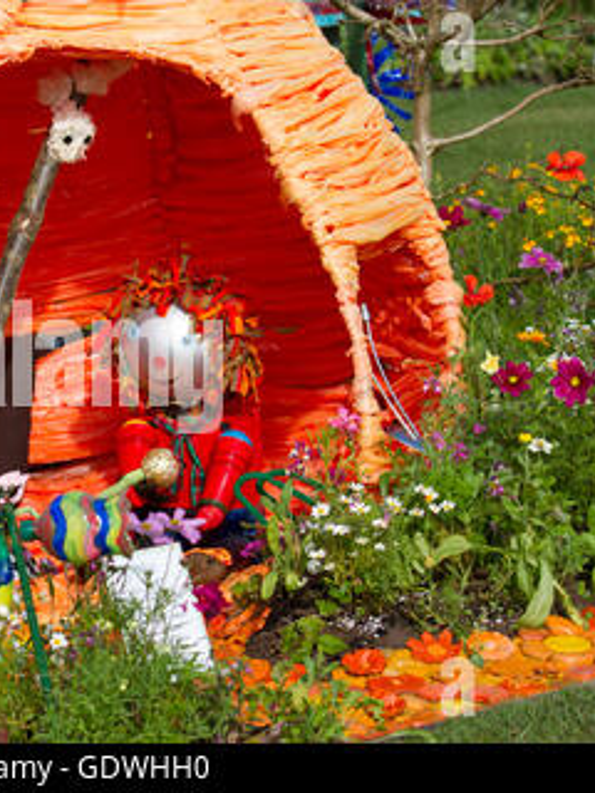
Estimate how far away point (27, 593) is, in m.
2.81
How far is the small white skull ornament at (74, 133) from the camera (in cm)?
384.6
